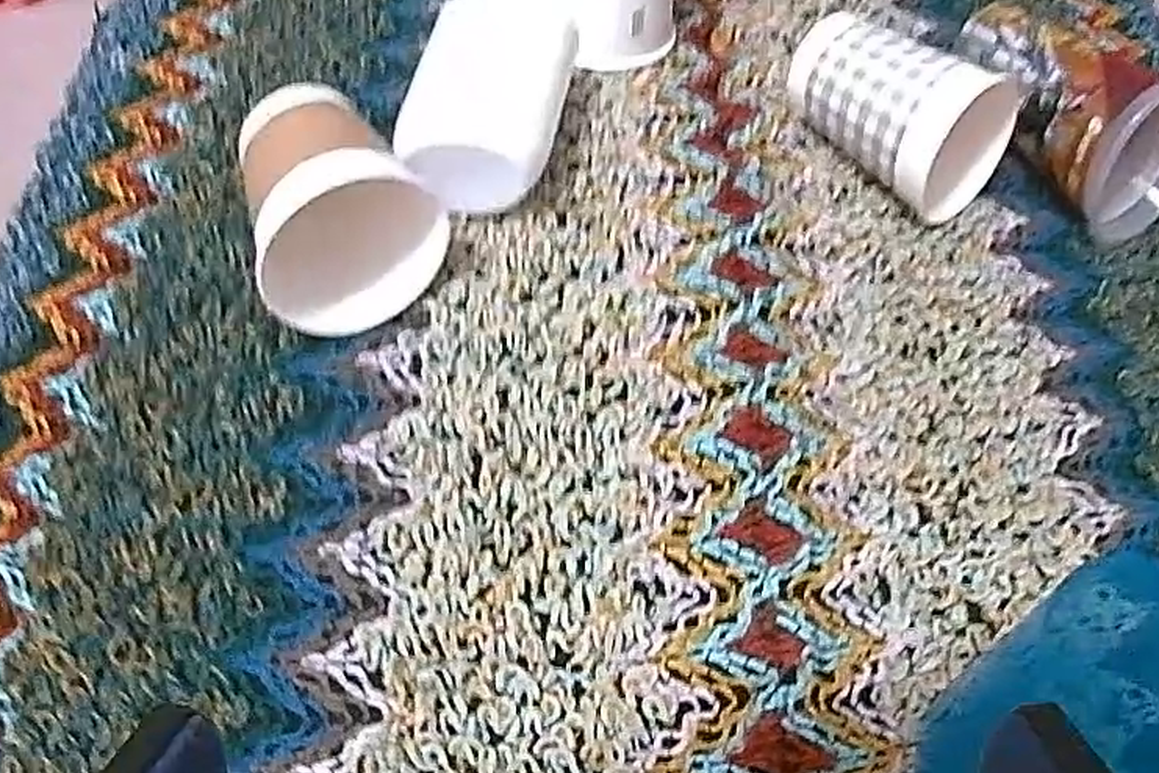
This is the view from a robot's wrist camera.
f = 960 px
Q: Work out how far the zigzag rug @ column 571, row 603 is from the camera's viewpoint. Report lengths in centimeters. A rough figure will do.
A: Approx. 30 cm
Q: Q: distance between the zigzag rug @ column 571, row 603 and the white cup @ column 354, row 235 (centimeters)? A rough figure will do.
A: Approx. 15 cm
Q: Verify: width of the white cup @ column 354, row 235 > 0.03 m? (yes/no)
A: Yes
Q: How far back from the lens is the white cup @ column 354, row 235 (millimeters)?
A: Approx. 330 mm
